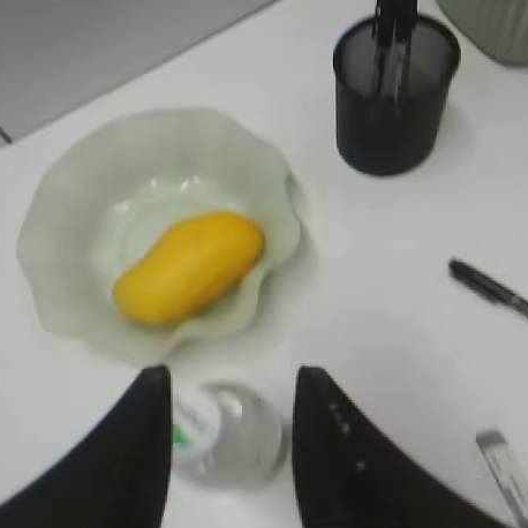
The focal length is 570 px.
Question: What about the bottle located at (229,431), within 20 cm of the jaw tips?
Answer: Yes

